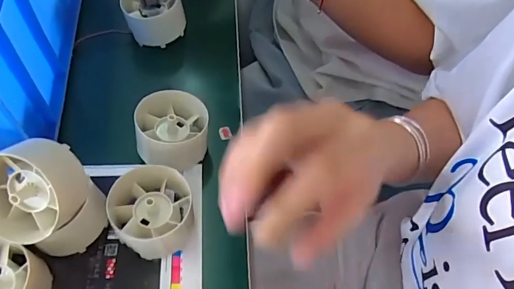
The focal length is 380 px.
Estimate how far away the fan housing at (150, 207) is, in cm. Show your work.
Opposite edges: (150, 165), (150, 260)
Physical size ~ 6.3 cm
Size in the image = 260 - 165 = 95 px
Depth = focal length * physical size / size in the image = 380 * 6.3 / 95 = 25.2 cm
